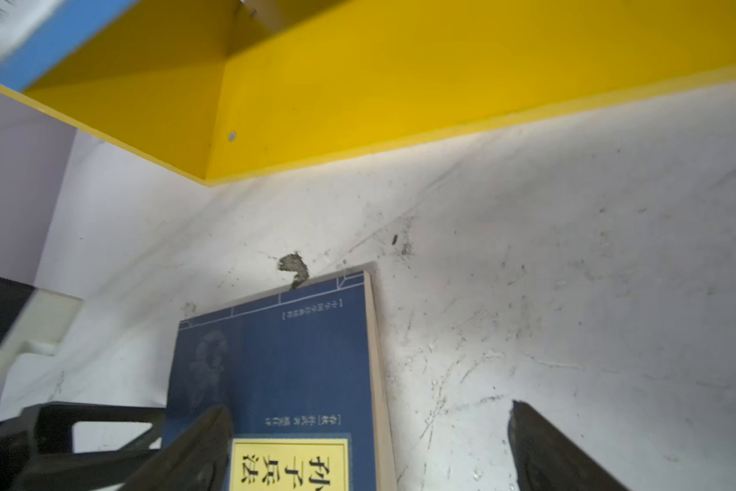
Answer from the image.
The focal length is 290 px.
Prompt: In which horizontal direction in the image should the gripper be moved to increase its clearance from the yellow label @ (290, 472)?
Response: Right

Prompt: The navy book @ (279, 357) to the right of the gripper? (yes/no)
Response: No

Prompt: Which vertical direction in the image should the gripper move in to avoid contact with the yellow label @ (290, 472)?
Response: Up

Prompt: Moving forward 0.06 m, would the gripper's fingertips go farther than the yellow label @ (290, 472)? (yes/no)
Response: Yes

